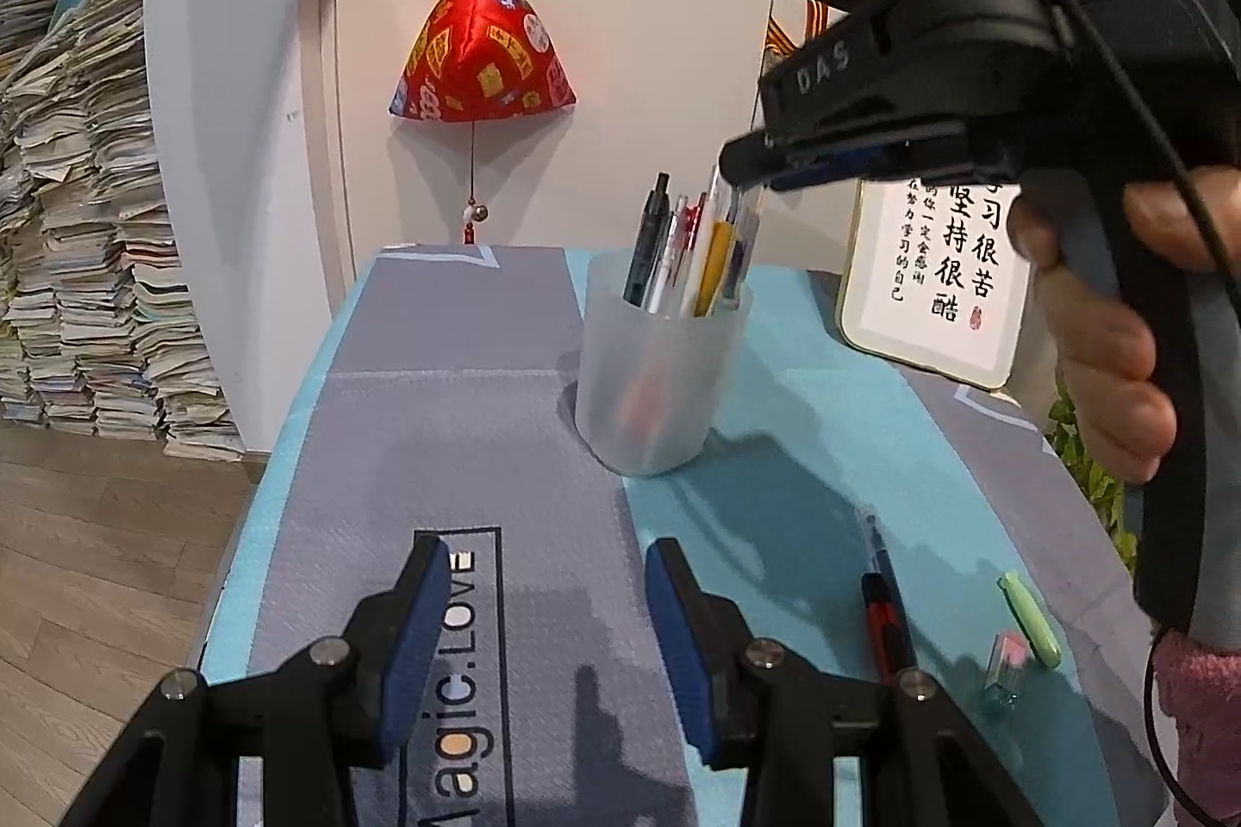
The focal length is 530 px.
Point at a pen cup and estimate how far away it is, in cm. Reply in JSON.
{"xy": [660, 373], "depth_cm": 22.4}
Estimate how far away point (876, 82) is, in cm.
7.5
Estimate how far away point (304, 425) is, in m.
0.273
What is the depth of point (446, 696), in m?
0.174
